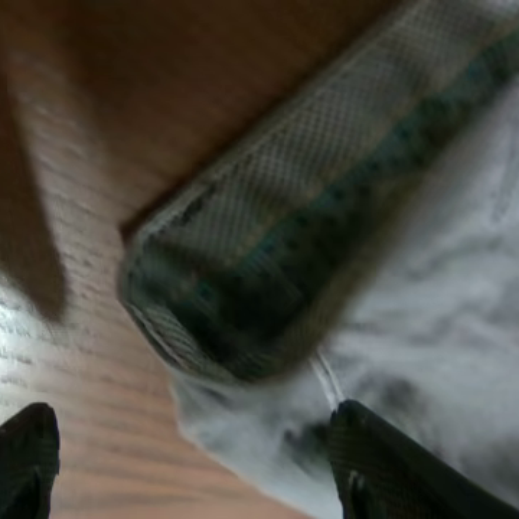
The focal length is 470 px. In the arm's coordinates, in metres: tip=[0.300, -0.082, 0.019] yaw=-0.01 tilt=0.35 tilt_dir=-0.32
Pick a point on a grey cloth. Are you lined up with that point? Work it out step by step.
Grey cloth: pixel (477, 332)
Spot straight below the gripper: (159, 348)
Offset right in the picture ≈ 0.107 m
Offset up in the picture ≈ -0.022 m (as if seen from straight overhead; perspective puts the point's pixel above the landing spot)
Picture right, in the arm's axes = (cos(yaw), sin(yaw)) = (cos(-0.01), sin(-0.01)) = (1.000, -0.010)
Picture up, in the arm's axes = (-sin(yaw), cos(yaw)) = (0.010, 1.000)
Move = offset right × picture right + offset up × picture up = 0.107 × (1.000, -0.010) + (-0.022) × (0.010, 1.000) = (0.107, -0.023) m
New position = tip + move = (0.300, -0.082) + (0.107, -0.023) = (0.407, -0.105) m
Length of the move = √(0.107² + (-0.023)²) = 0.109 m
Lined up (within 0.02 m)? 0.109 ≥ 0.02, so no
